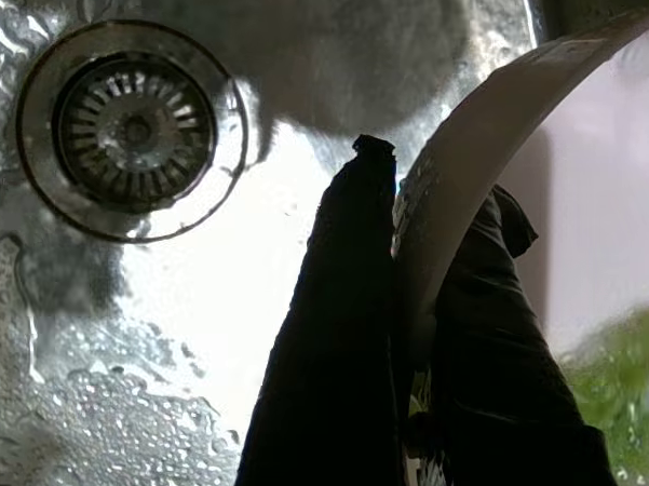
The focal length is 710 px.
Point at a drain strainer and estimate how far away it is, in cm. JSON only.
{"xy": [132, 111], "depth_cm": 37.1}
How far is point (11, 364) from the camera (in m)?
0.39
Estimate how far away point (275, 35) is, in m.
0.38
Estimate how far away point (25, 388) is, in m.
0.39
